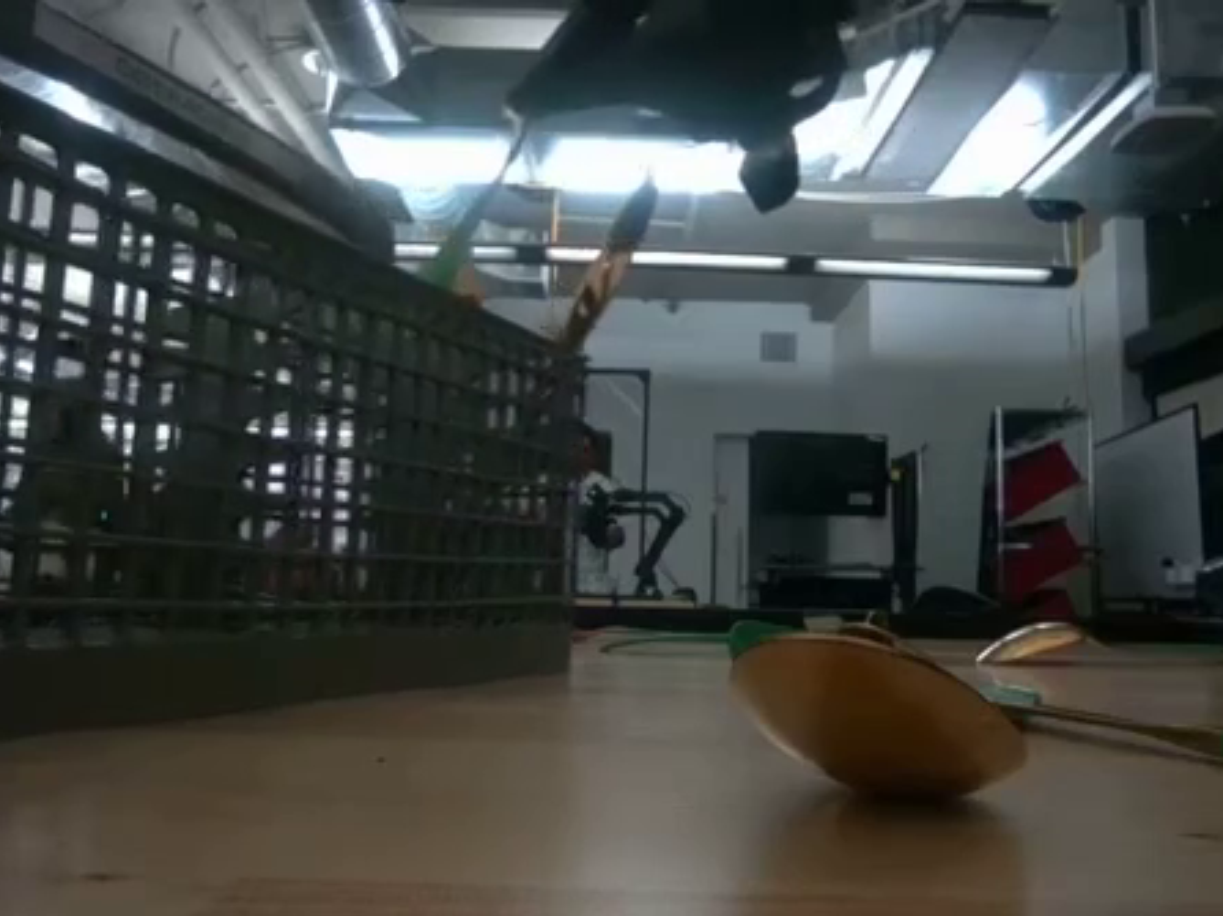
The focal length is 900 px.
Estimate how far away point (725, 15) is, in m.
0.290
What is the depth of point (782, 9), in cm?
31.7
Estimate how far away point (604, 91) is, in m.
0.380
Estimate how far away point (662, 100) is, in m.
0.366
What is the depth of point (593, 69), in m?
0.383
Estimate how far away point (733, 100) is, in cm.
30.7
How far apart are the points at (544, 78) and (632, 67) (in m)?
0.039
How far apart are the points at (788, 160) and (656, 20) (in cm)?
10.6
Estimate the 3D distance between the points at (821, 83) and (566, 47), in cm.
11.1
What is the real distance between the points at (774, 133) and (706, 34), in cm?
4.4
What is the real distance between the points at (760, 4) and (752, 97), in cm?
3.3
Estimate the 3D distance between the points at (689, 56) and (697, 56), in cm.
0.3
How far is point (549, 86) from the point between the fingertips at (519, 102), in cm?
2.2
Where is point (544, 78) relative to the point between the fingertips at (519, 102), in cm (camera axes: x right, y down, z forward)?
1.3, -0.2, -1.9
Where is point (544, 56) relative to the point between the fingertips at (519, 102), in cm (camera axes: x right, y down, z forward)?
1.3, -1.1, -2.0
